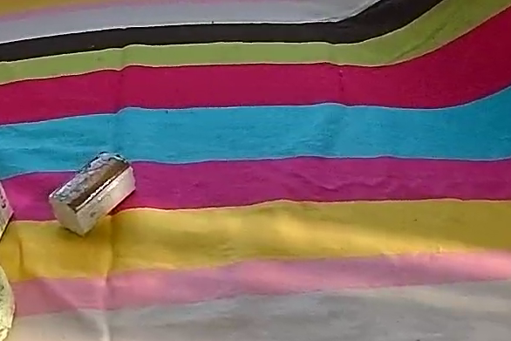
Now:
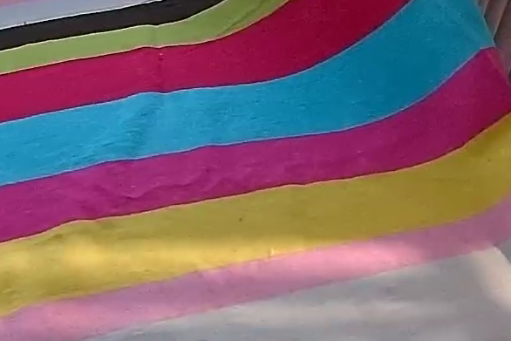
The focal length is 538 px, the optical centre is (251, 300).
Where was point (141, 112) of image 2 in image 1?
[330, 119]
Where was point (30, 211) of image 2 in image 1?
[240, 186]
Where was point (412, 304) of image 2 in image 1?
out of view
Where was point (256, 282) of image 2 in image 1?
[428, 270]
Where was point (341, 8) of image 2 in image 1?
[497, 54]
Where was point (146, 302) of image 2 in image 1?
[342, 272]
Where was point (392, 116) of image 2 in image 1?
out of view
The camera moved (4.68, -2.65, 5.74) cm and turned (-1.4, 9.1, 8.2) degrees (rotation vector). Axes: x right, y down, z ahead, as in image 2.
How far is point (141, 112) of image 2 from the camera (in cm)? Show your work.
In image 1: (330, 119)
Lens distortion: too large to triangulate
Estimated depth ≈ 31.5 cm
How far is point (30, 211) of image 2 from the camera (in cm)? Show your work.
In image 1: (240, 186)
Lens distortion: too large to triangulate
Estimated depth ≈ 26.0 cm
